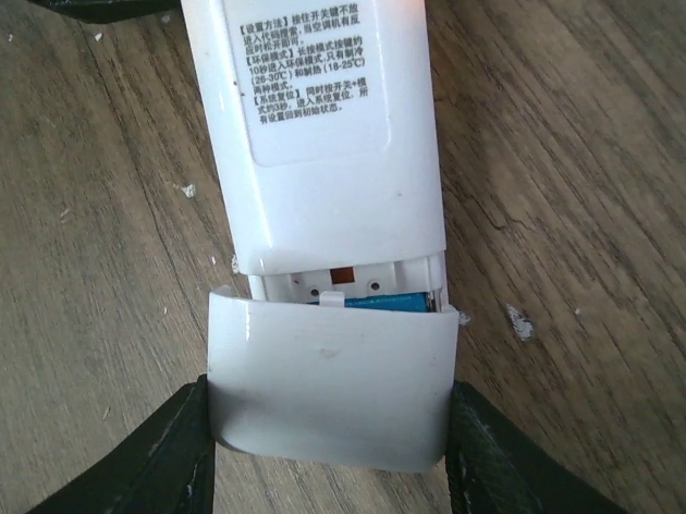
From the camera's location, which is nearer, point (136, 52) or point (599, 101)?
point (599, 101)

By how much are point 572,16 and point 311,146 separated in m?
0.10

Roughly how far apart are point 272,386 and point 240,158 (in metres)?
0.05

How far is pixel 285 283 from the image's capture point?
9.6 centimetres

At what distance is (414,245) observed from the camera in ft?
0.30

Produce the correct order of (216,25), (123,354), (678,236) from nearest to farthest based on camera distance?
(216,25) < (678,236) < (123,354)

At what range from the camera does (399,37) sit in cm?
8.9

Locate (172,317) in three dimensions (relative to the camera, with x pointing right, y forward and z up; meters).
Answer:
(-0.059, 0.145, -0.021)

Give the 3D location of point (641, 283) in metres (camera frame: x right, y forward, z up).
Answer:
(0.082, 0.116, -0.007)

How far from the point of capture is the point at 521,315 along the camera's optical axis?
0.12 meters

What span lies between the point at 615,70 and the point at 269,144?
4.15 inches

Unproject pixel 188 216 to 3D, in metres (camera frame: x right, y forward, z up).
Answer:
(-0.054, 0.148, 0.014)

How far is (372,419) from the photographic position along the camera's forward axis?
0.09 metres

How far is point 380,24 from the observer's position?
8.7 centimetres

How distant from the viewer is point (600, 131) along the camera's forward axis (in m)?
0.12

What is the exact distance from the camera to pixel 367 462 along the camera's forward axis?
0.09 m

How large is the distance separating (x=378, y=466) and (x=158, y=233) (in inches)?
4.25

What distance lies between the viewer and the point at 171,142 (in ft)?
0.50

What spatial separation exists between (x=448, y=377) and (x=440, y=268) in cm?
2.3

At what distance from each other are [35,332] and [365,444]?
13.8 centimetres

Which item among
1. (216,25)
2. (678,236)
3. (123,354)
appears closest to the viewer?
(216,25)

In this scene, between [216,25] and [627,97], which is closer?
[216,25]

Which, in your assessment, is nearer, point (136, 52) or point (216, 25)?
point (216, 25)
